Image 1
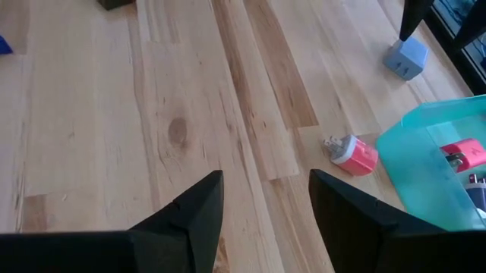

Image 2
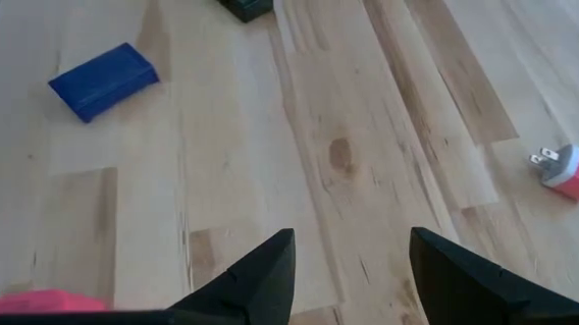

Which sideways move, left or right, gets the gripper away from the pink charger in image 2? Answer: right
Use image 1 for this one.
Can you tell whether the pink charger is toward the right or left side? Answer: right
